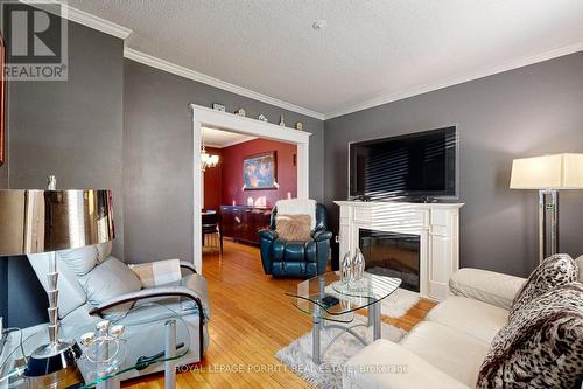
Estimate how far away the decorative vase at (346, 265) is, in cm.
196.4
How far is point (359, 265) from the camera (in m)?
1.965
